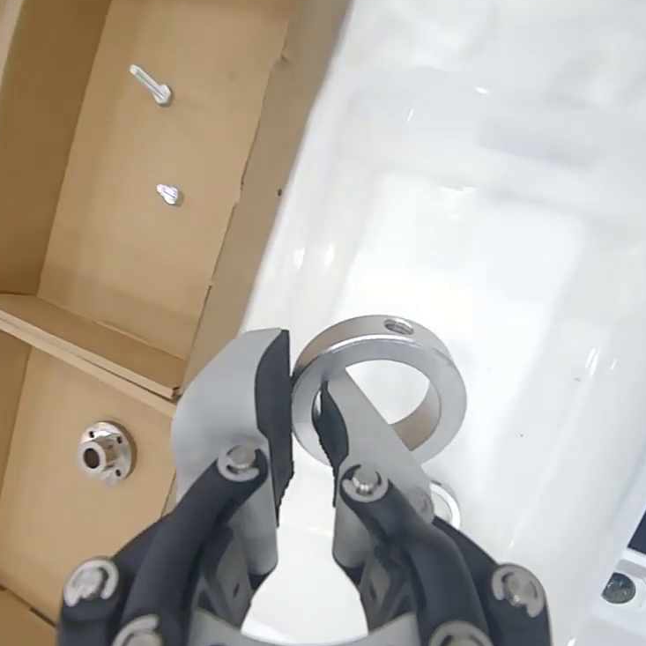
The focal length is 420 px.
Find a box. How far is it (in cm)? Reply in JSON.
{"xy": [76, 298], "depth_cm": 37.2}
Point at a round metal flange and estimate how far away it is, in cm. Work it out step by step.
Location: (103, 446)
Edge pixels: (95, 478), (119, 425)
Apparent size = sqrt((119 - 95)^2 + (478 - 425)^2) = 58 px
True size ≈ 4.8 cm
Depth = focal length * true size / apparent size = 420 * 4.8 / 58 = 34.8 cm
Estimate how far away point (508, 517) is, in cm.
28.6
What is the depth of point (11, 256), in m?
0.350
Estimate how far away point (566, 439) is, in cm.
27.1
